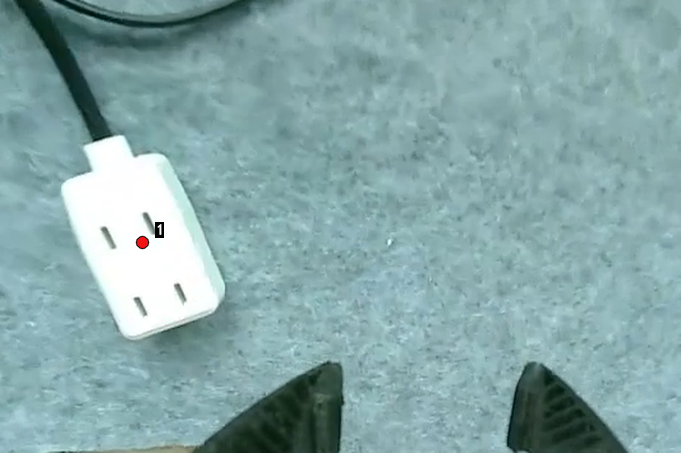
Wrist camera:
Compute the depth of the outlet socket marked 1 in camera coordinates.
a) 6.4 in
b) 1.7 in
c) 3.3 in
a
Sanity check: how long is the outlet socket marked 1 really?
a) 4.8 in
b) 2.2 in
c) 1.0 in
b
